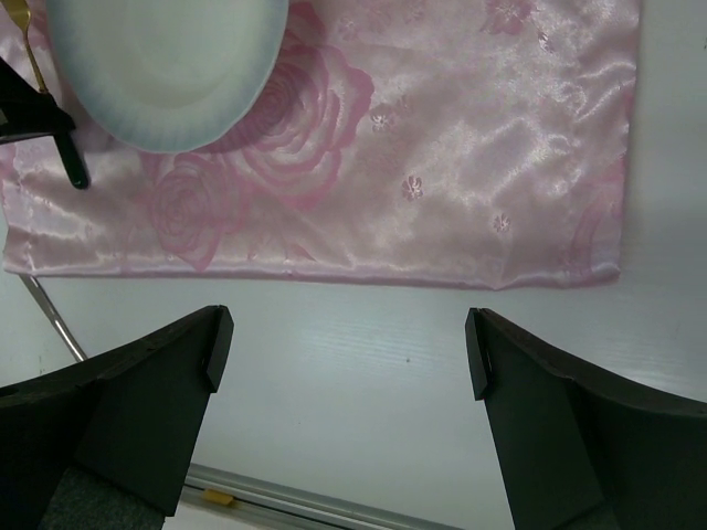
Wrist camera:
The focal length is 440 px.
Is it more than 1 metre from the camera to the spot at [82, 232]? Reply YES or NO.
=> NO.
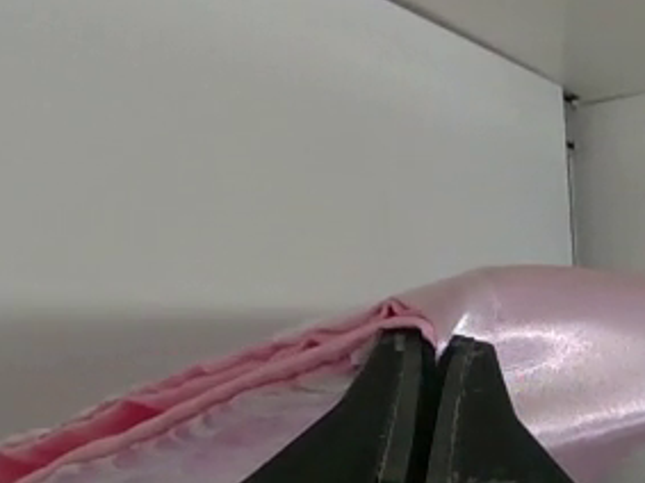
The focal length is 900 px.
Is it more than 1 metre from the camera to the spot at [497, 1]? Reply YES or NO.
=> NO.
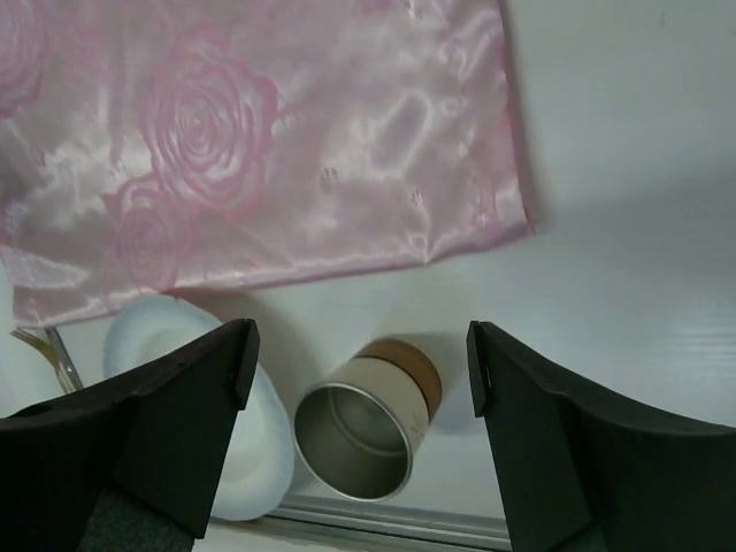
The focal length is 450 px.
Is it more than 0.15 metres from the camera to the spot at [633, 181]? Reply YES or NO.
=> YES.
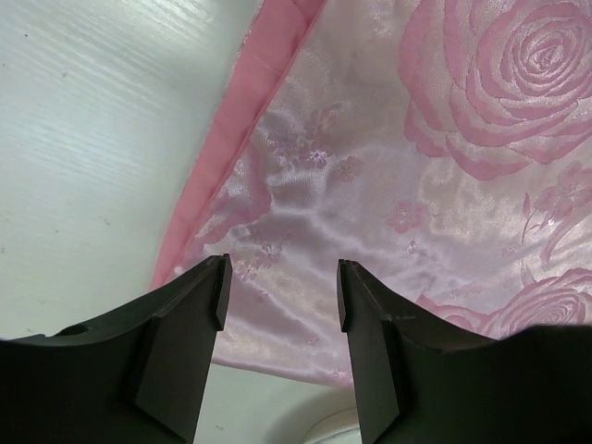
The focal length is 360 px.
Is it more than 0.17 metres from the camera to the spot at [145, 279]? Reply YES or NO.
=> YES.
